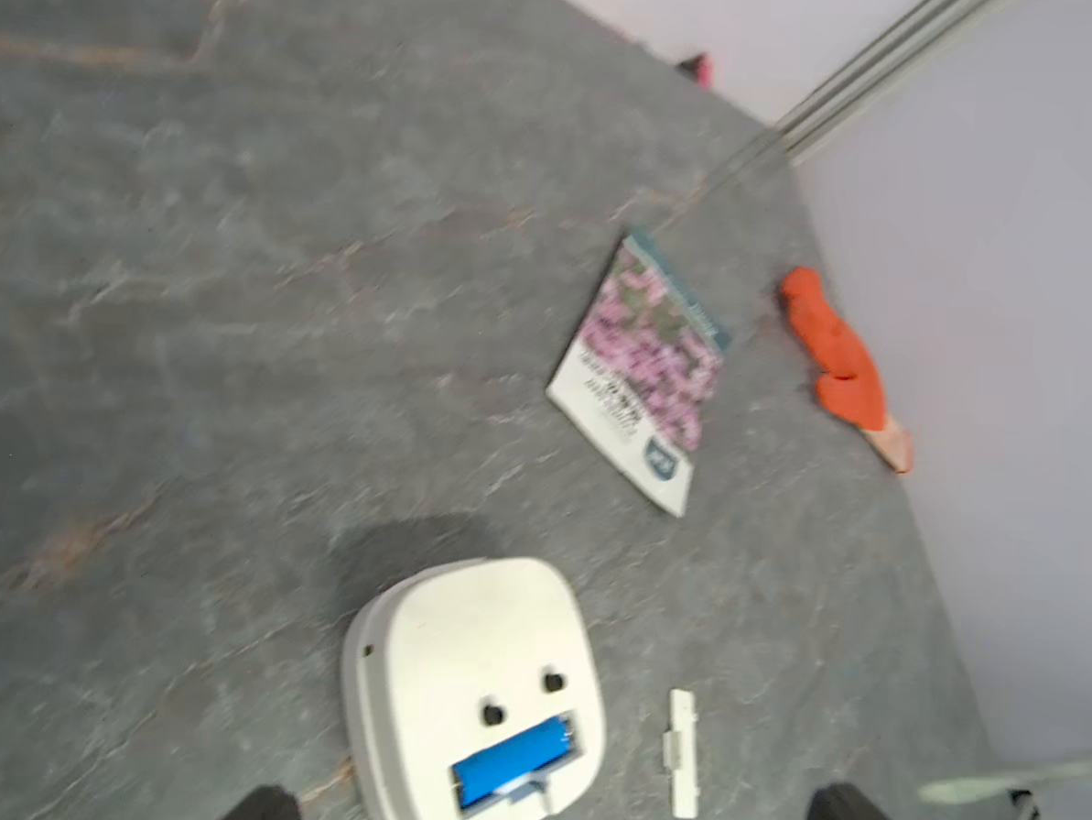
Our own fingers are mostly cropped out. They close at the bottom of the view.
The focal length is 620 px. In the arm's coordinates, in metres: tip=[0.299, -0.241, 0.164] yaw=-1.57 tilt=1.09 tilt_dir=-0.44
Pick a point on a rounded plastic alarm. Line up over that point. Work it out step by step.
Rounded plastic alarm: pixel (474, 628)
Where the gripper would land: (254, 804)
Offset right in the image ~ 0.053 m
Offset up in the image ~ 0.052 m
Image right, in the arm's axes = (cos(yaw), sin(yaw)) = (cos(-1.57), sin(-1.57)) = (0.001, -1.000)
Image up, in the arm's axes = (-sin(yaw), cos(yaw)) = (1.000, 0.001)
Move = offset right * image right + offset up * image up = 0.053 * (0.001, -1.000) + 0.052 * (1.000, 0.001) = (0.052, -0.053) m
New position = tip + move = (0.299, -0.241) + (0.052, -0.053) = (0.351, -0.294) m
Length of the move = sqrt(0.052**2 + (-0.053)**2) = 0.074 m
Lined up already (within 0.02 m)? 0.074 >= 0.02, so no
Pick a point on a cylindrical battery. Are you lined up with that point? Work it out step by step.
Cylindrical battery: pixel (515, 761)
Where the gripper would land: (254, 804)
Offset right in the image ~ 0.077 m
Offset up in the image ~ 0.012 m
Image right, in the arm's axes = (cos(yaw), sin(yaw)) = (cos(-1.57), sin(-1.57)) = (0.001, -1.000)
Image up, in the arm's axes = (-sin(yaw), cos(yaw)) = (1.000, 0.001)
Move = offset right * image right + offset up * image up = 0.077 * (0.001, -1.000) + 0.012 * (1.000, 0.001) = (0.012, -0.077) m
New position = tip + move = (0.299, -0.241) + (0.012, -0.077) = (0.311, -0.318) m
Length of the move = sqrt(0.012**2 + (-0.077)**2) = 0.078 m
Lined up (within 0.02 m)? 0.078 >= 0.02, so no
